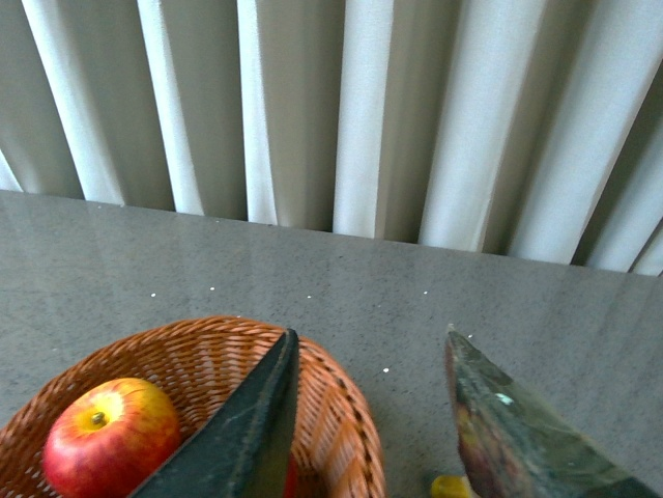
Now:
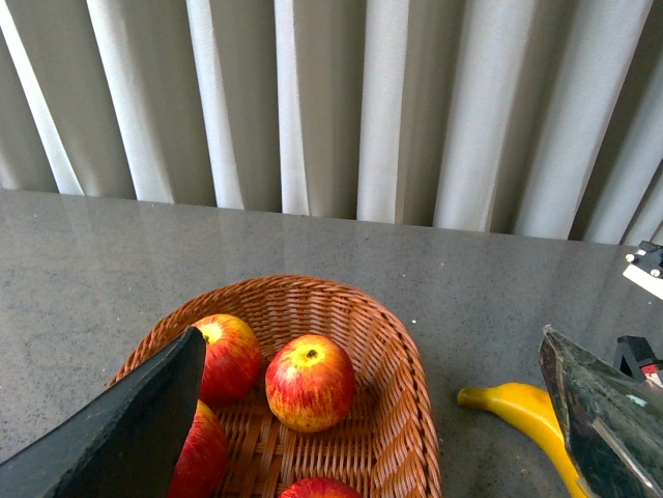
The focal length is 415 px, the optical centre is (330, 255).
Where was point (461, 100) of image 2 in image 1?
[455, 100]
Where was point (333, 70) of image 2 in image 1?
[304, 58]
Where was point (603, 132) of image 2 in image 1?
[619, 145]
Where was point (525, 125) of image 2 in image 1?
[529, 132]
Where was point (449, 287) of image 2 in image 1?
[431, 324]
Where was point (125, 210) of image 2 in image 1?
[67, 211]
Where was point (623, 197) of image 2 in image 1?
[636, 220]
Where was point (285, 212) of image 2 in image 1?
[250, 220]
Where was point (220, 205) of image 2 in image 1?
[177, 209]
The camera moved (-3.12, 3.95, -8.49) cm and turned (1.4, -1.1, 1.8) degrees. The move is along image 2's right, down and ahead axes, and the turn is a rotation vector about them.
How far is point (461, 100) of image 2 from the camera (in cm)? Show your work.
Match in image 1: (455, 100)
Lens distortion: small
With the camera's turn undone = (455, 100) rotated by (-1.4, 1.1, -1.8) degrees = (458, 107)
Parallax in y = 107 − 100 = 7 px, too small to triangulate
Estimated depth ≈ 56.1 cm
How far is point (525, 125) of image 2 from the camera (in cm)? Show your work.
Match in image 1: (529, 132)
Lens distortion: small
With the camera's turn undone = (529, 132) rotated by (-1.4, 1.1, -1.8) degrees = (534, 136)
Parallax in y = 136 − 125 = 11 px
Pixels from centre = 136 − 255 = -119 px
Depth = (focal length × move down − pixels from centre × move ahead) ÷ parallax = (415 × 3.95 − (-119) × (-8.49)) ÷ 11 = (1639.25 − 1010.31) ÷ 11 = 628.94 ÷ 11 = 57.2 cm
